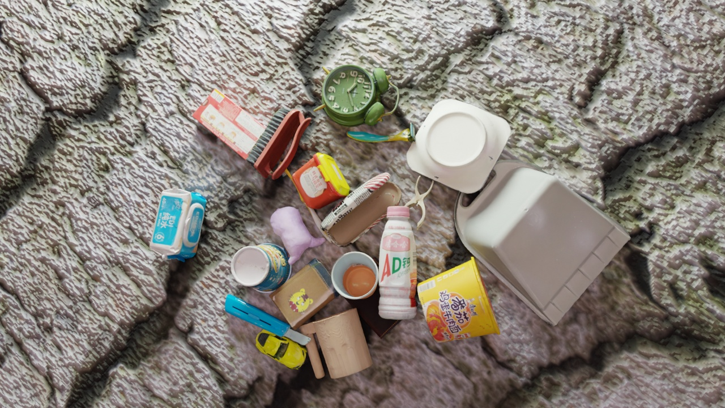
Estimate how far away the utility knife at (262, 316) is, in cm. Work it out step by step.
Edges: (225, 301), (308, 342)
Physical size across the view ≈ 17.4 cm
Apparent size = √((308 - 225)² + (342 - 301)²) = 93 px
Focal length ≈ 520 px
Depth = focal length × physical size / apparent size = 520 × 17.4 / 93 = 97.3 cm
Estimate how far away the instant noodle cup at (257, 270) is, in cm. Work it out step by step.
Edges: (230, 267), (291, 267)
Physical size across the view ≈ 11.1 cm
Apparent size = 291 - 230 = 61 px
Depth = focal length × physical size / apparent size = 520 × 11.1 / 61 = 94.6 cm
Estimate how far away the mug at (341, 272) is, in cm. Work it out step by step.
Edges: (354, 251), (354, 299)
Physical size across the view ≈ 8.5 cm
Apparent size = 299 - 251 = 48 px
Depth = focal length × physical size / apparent size = 520 × 8.5 / 48 = 92.1 cm
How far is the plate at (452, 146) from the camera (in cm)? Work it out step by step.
Edges: (476, 106), (440, 183)
Physical size across the view ≈ 15.7 cm
Apparent size = √((476 - 440)² + (183 - 106)²) = 85 px
Depth = focal length × physical size / apparent size = 520 × 15.7 / 85 = 96.0 cm
